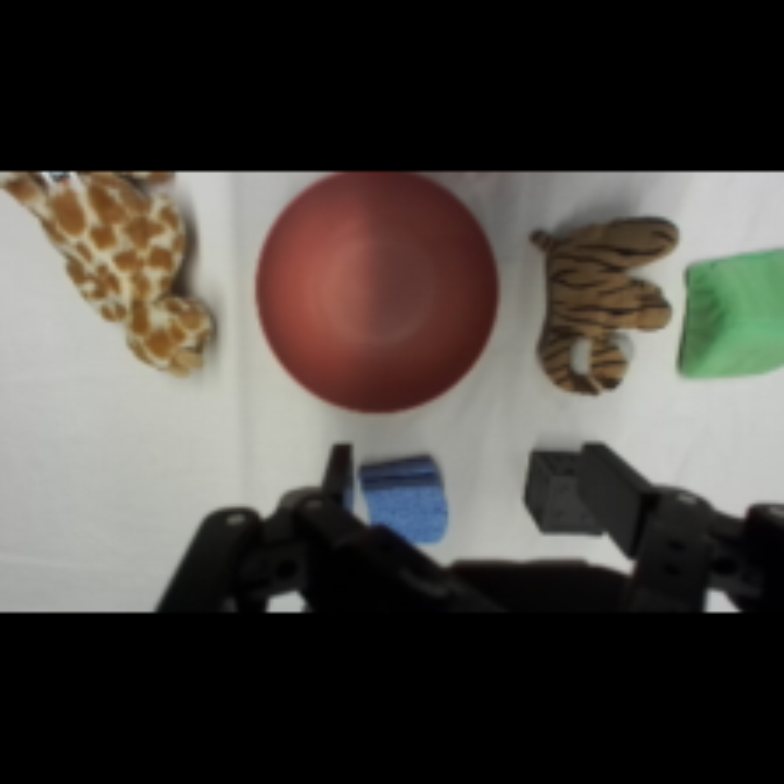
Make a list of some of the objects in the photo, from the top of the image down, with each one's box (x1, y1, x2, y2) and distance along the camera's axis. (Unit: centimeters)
1. giraffe plush toy: [0, 172, 214, 378]; 30.9 cm
2. red bowl: [259, 172, 500, 413]; 36.4 cm
3. tiger plush toy: [532, 217, 679, 396]; 30.9 cm
4. green block: [679, 252, 784, 378]; 32.2 cm
5. blue sponge: [360, 458, 448, 546]; 38.0 cm

